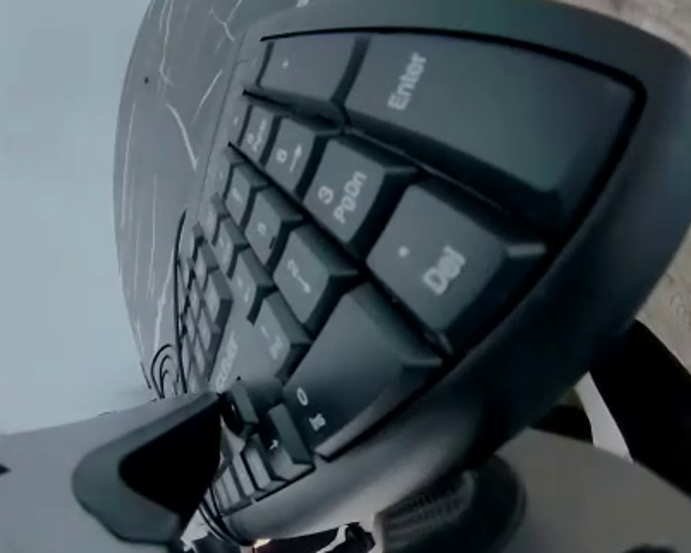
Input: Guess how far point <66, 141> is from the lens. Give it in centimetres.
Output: 36.1cm
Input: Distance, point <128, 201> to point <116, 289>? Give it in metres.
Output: 0.660m
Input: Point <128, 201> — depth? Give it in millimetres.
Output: 345mm
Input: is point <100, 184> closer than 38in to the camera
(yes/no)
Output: yes
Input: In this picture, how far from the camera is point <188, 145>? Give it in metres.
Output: 0.174m
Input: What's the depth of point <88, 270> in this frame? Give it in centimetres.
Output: 61.5cm
